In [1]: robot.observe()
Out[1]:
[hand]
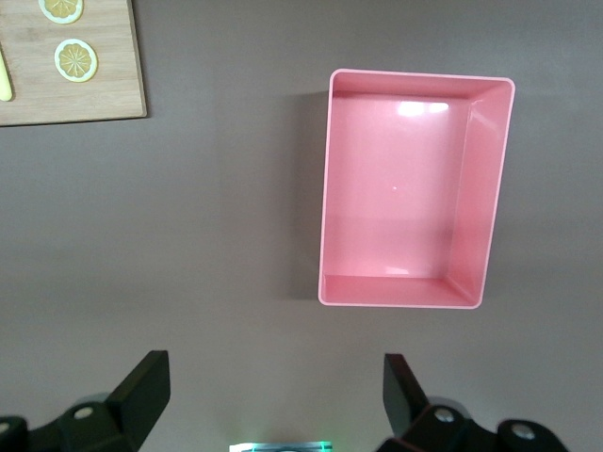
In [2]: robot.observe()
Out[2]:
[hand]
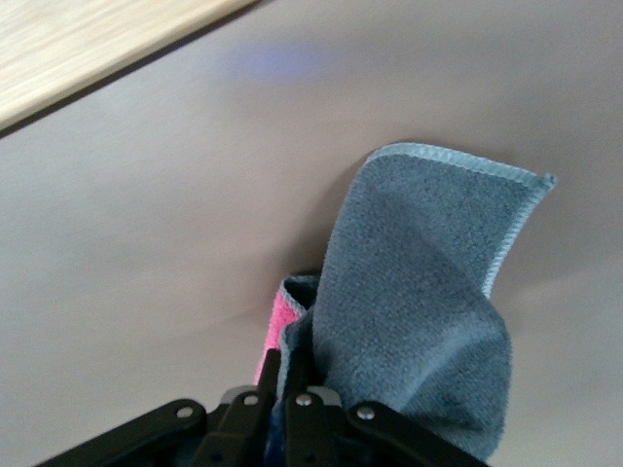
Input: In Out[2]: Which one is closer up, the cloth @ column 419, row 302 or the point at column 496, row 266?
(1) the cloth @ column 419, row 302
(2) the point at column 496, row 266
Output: (1)
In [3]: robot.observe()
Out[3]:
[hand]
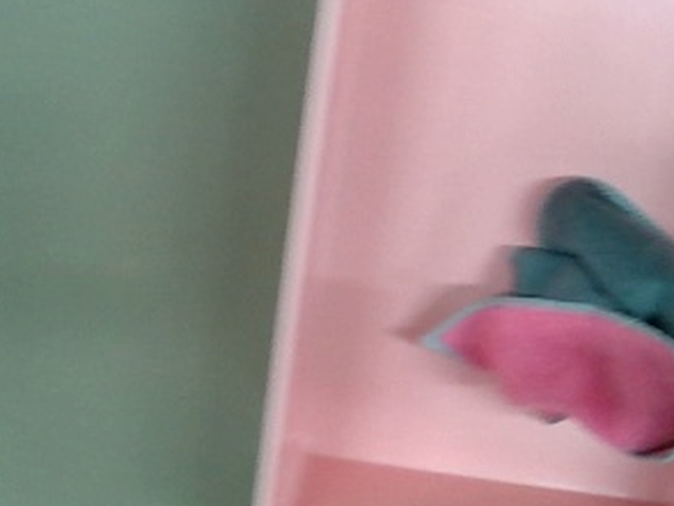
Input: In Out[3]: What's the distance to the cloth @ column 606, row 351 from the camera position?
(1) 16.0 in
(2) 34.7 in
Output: (1)
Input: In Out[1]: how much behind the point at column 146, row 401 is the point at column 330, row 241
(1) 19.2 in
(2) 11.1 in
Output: (1)
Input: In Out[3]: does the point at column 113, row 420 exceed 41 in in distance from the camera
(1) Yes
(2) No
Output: (2)
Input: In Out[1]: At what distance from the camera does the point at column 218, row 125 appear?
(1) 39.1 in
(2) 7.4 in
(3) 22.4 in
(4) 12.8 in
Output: (3)
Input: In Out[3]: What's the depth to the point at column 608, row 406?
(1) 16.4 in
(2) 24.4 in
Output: (1)
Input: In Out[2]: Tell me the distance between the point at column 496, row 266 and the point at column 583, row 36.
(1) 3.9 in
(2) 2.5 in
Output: (1)
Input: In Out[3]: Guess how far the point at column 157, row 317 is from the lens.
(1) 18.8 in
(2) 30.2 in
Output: (1)
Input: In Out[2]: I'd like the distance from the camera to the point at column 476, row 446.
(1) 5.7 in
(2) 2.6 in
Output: (1)
